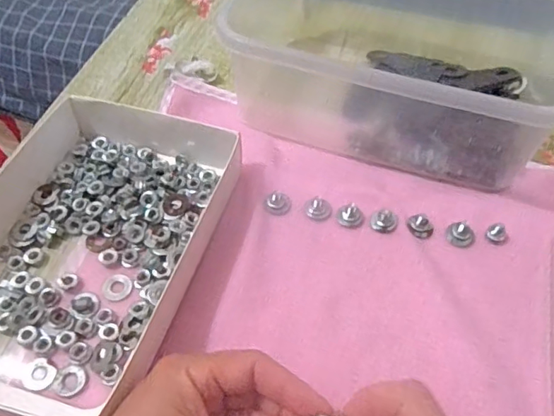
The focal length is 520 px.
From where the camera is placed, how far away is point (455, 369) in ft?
0.946

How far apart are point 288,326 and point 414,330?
0.074m

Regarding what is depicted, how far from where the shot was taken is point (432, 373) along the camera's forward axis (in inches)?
11.35

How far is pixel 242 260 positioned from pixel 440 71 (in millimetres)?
238

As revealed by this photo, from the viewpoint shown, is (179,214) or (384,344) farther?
(179,214)

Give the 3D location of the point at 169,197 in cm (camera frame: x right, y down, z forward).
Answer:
(-7.4, -0.7, 35.9)

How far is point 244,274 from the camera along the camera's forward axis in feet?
1.076

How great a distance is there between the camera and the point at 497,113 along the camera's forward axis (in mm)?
351

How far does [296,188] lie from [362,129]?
0.078 m

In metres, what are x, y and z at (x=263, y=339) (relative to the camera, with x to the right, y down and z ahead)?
(-0.008, 0.077, 0.303)

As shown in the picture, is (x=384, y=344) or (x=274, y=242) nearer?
(x=384, y=344)

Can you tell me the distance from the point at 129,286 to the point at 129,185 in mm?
78

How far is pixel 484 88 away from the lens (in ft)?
1.382

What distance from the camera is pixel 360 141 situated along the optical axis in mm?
396

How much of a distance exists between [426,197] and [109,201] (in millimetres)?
221

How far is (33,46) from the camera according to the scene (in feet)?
2.103

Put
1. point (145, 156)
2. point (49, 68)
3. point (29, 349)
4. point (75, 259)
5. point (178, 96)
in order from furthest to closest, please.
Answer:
point (49, 68) > point (178, 96) > point (145, 156) > point (75, 259) > point (29, 349)

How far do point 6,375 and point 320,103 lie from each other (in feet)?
0.960

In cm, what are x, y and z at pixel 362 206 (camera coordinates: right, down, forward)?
(5.9, -0.1, 35.9)

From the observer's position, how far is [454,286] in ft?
1.049

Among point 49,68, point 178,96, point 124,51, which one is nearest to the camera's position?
point 178,96

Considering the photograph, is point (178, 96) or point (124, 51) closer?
point (178, 96)

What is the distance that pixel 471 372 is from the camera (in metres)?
0.287
